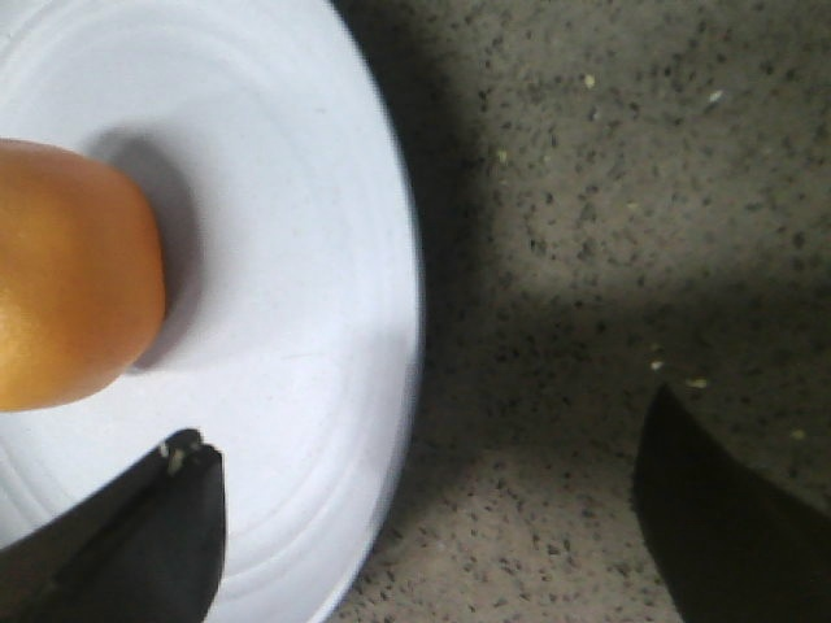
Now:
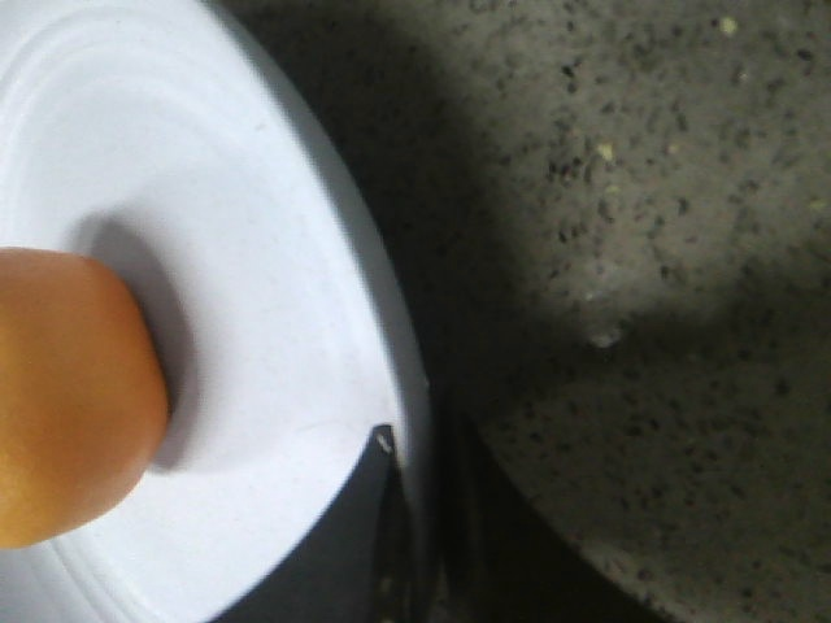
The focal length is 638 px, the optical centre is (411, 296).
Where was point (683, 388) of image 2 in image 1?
[537, 327]
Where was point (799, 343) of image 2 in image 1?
[612, 297]
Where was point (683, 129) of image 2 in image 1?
[554, 145]
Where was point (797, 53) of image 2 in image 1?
[630, 105]
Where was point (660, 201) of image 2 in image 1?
[534, 194]
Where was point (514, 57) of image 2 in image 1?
[446, 79]
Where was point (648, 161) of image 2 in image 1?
[529, 166]
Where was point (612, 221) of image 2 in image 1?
[501, 205]
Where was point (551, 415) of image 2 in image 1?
[444, 346]
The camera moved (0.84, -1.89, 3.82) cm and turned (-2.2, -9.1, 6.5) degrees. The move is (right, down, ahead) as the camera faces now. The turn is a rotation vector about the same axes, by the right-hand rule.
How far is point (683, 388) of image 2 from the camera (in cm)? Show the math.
In image 1: (537, 327)
Lens distortion: small
With the camera's turn undone = (537, 327) rotated by (2.2, 9.1, -6.5) degrees = (648, 282)
Shift in y = 282 - 388 = -106 px
Pixels from centre = 282 - 296 = -14 px
Depth = (focal length * move down - pixels from centre * move ahead) / shift = (638 * (-1.89) - (-14) * 3.82) / (-106) = (-1205.82 - (-53.48)) / (-106) = -1152.34 / (-106) = 10.9 cm
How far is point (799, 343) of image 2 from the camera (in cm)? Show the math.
In image 1: (612, 297)
Lens distortion: small
With the camera's turn undone = (612, 297) rotated by (2.2, 9.1, -6.5) degrees = (728, 241)
Shift in y = 241 - 343 = -102 px
Pixels from centre = 241 - 296 = -55 px
Depth = (focal length * move down - pixels from centre * move ahead) / shift = (638 * (-1.89) - (-55) * 3.82) / (-102) = (-1205.82 - (-210.1)) / (-102) = -995.72 / (-102) = 9.8 cm
